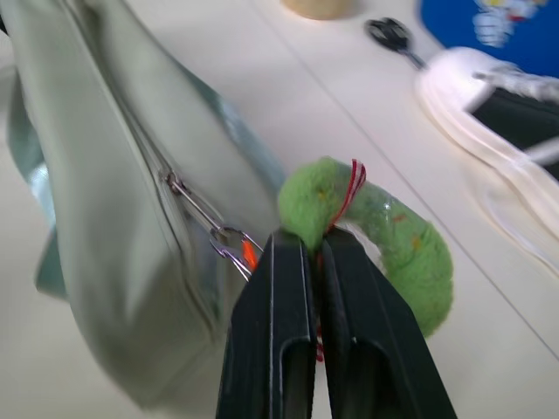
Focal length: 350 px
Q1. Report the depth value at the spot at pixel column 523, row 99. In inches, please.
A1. 12.7

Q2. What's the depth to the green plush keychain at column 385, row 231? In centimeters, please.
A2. 9.7

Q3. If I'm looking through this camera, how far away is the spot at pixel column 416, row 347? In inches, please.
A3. 2.4

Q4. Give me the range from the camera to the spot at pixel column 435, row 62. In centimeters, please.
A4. 39.5

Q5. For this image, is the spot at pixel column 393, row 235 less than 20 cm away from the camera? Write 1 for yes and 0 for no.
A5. 1

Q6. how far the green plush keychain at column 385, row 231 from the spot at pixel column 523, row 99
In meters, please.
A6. 0.326

